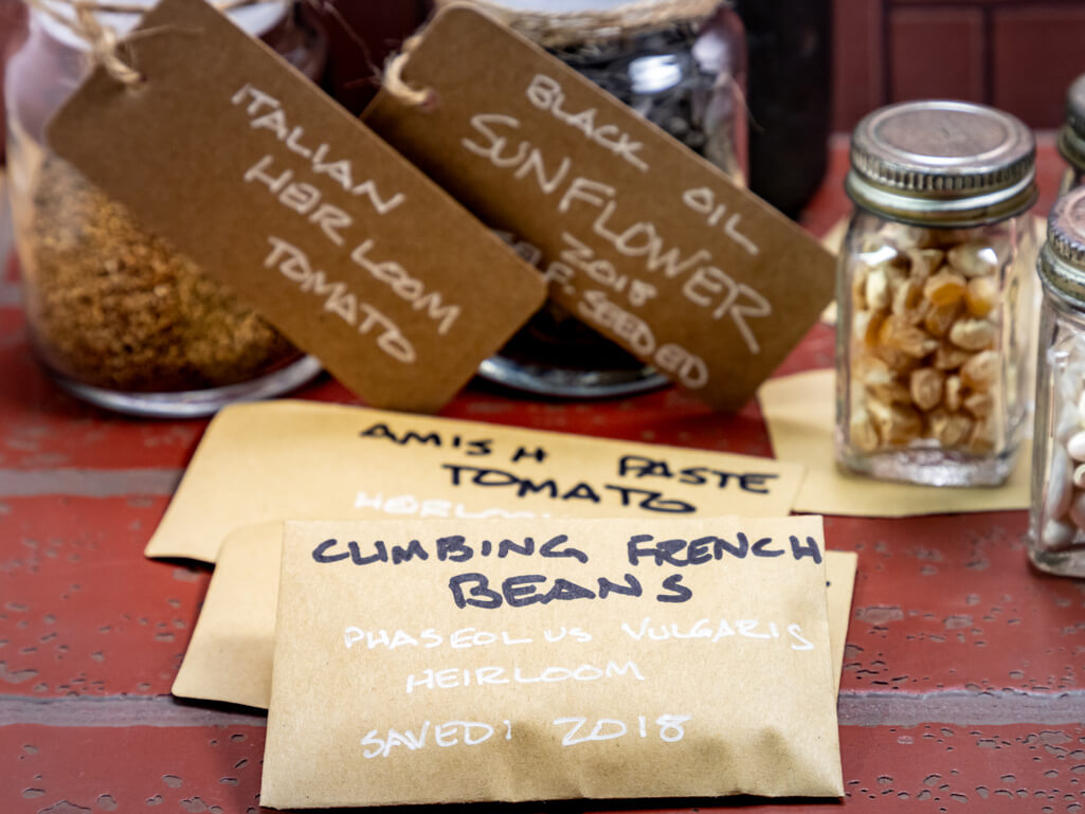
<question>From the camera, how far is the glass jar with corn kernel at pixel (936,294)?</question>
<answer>~43.8 cm</answer>
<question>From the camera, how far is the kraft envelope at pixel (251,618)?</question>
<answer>~42.4 cm</answer>
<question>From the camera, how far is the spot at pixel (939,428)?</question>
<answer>~45.5 cm</answer>
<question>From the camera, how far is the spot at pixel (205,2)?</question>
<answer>~45.3 cm</answer>
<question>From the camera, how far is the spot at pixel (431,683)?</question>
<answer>~39.4 cm</answer>
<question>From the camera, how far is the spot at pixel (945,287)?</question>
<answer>~43.8 cm</answer>
